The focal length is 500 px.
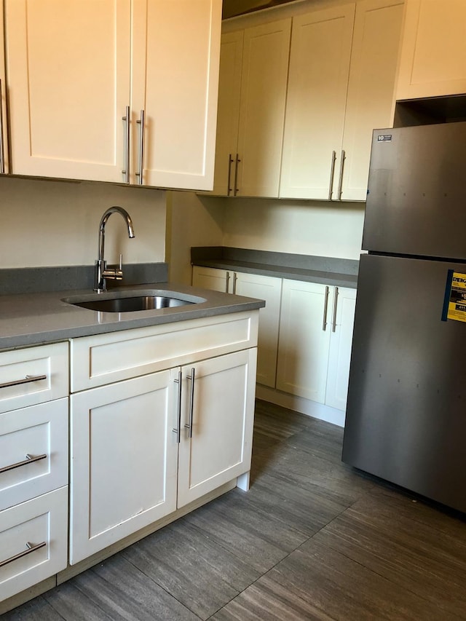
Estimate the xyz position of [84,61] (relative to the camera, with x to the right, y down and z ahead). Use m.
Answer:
(-0.49, -0.81, 1.64)

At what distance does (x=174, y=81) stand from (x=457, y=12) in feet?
3.90

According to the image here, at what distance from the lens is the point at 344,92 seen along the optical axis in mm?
2865

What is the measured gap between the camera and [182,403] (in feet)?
6.00

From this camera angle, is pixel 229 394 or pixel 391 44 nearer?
pixel 229 394

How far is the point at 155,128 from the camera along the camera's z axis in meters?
1.90

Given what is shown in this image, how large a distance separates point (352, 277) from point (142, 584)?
2079 millimetres

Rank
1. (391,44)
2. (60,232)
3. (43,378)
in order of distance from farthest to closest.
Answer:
1. (391,44)
2. (60,232)
3. (43,378)

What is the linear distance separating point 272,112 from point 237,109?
0.31 meters

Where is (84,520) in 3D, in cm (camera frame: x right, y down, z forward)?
(-47, 67, 159)

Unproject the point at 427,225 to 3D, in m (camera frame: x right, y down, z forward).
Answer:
(0.79, -0.35, 2.05)

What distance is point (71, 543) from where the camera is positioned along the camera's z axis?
1573mm

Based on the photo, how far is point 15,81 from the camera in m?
1.49

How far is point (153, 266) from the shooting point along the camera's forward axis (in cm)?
238

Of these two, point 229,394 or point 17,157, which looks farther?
point 229,394

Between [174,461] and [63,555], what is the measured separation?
472 mm

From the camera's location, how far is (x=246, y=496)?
2.24 metres

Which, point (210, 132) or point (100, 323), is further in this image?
point (210, 132)

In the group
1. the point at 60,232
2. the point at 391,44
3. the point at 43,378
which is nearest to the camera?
the point at 43,378

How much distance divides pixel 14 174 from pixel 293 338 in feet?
6.59

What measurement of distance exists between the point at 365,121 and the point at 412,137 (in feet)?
2.72

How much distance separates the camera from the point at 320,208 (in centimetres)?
337

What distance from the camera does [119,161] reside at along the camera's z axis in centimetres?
180
